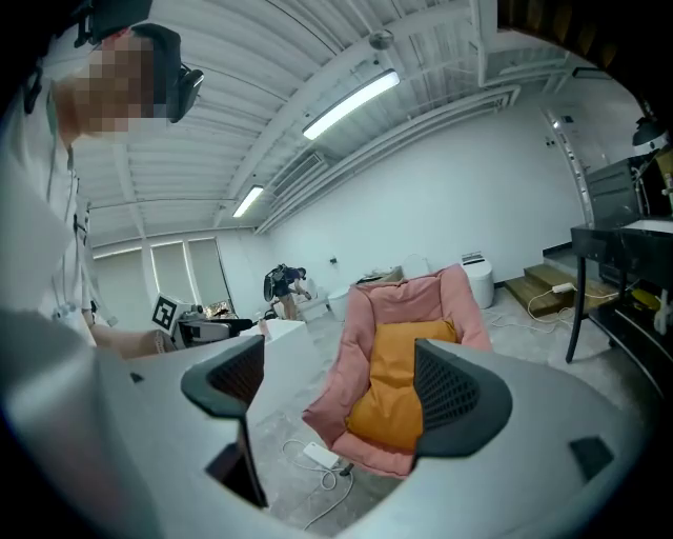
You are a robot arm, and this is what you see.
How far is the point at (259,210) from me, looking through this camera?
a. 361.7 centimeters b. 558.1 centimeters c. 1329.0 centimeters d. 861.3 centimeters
a
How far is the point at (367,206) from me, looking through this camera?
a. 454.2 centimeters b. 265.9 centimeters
b
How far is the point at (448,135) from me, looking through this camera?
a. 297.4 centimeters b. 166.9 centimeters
b
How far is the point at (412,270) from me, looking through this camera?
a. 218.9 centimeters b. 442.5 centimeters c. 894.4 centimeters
a
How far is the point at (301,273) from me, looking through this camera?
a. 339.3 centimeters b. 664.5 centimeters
a
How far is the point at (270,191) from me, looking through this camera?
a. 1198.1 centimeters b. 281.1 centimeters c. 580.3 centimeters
b
